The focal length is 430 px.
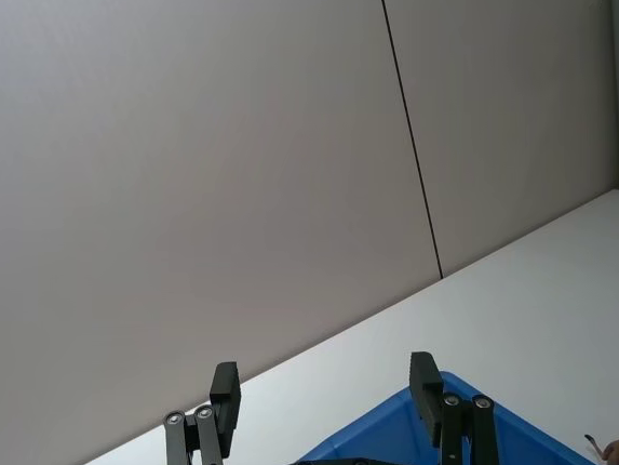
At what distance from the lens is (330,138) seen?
576 millimetres

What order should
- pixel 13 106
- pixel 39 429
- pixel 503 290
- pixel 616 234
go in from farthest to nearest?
pixel 616 234, pixel 503 290, pixel 39 429, pixel 13 106

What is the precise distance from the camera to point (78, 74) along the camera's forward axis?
0.444m

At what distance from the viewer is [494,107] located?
2.215 ft

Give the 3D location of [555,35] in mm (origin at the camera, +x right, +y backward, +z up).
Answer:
(403, -694, 323)

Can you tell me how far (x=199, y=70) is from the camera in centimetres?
49.4

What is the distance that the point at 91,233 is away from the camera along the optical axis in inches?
18.69

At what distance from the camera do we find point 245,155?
533 millimetres

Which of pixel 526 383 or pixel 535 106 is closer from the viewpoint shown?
pixel 526 383

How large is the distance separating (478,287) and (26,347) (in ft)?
1.947

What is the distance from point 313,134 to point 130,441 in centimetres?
44.9

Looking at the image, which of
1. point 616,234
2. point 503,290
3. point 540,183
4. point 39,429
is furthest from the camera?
point 540,183

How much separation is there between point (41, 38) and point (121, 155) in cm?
13.7

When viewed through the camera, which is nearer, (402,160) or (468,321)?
(468,321)

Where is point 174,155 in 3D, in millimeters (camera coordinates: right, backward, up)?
(-160, -498, 91)

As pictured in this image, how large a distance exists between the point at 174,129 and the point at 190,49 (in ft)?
0.308

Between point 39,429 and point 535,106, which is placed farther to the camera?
point 535,106

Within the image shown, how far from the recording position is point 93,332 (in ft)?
1.615

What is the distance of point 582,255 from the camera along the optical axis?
645 millimetres

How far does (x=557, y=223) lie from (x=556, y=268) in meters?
0.165

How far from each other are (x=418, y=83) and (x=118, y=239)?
45.8 cm

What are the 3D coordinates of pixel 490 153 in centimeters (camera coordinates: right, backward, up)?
(29.3, -69.0, 12.9)

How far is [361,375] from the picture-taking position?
1.706ft
